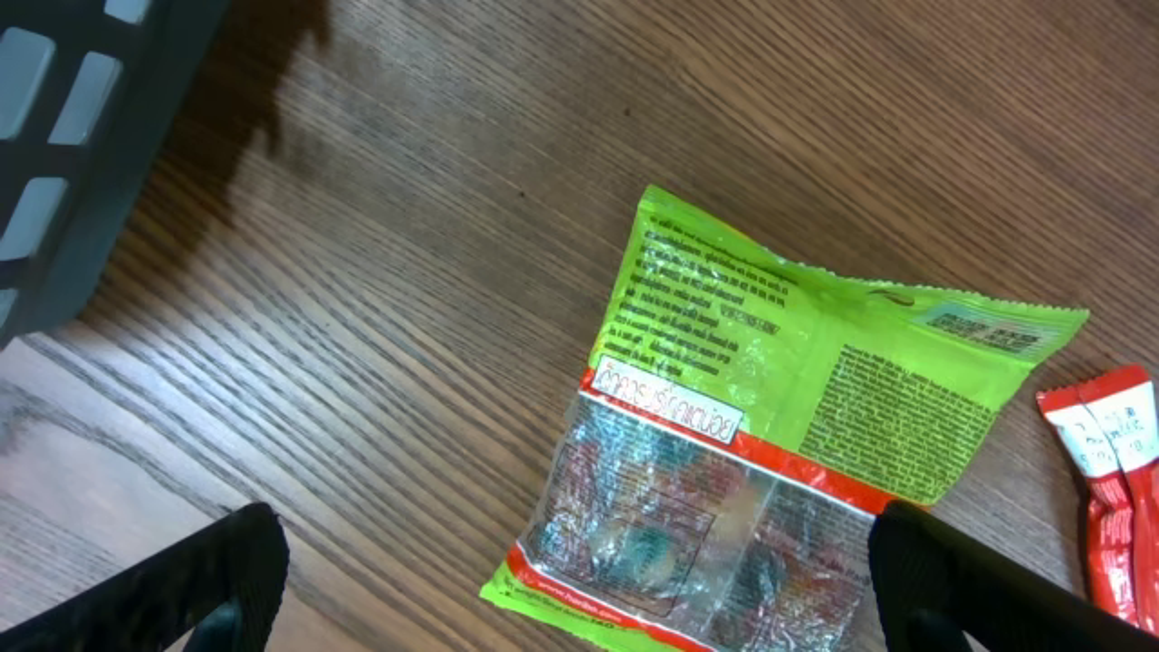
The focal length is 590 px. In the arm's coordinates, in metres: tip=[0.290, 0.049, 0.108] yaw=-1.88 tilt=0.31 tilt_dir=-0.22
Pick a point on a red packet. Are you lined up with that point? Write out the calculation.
Red packet: pixel (1116, 395)
Spot straight below the gripper: (589, 383)
Error right in the picture ≈ 0.184 m
Error up in the picture ≈ -0.004 m
Picture right, in the arm's axes = (cos(yaw), sin(yaw)) = (cos(-1.88), sin(-1.88)) = (-0.304, -0.953)
Picture up, in the arm's axes = (-sin(yaw), cos(yaw)) = (0.953, -0.304)
Move = error right × picture right + error up × picture up = 0.184 × (-0.304, -0.953) + (-0.004) × (0.953, -0.304) = (-0.060, -0.174) m
Target = tip + move = (0.290, 0.049) + (-0.060, -0.174) = (0.230, -0.125) m
Length of the move = √((-0.060)² + (-0.174)²) = 0.184 m
Lined up (within 0.02 m)? 0.184 ≥ 0.02, so no
